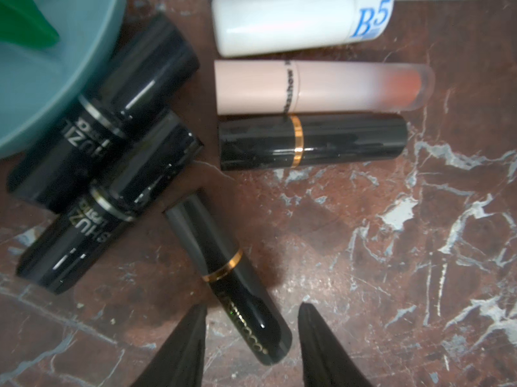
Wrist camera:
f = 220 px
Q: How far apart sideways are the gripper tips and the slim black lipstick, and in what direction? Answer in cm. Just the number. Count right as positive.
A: -1.0
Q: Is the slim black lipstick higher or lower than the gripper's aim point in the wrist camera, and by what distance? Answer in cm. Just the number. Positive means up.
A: 2.2
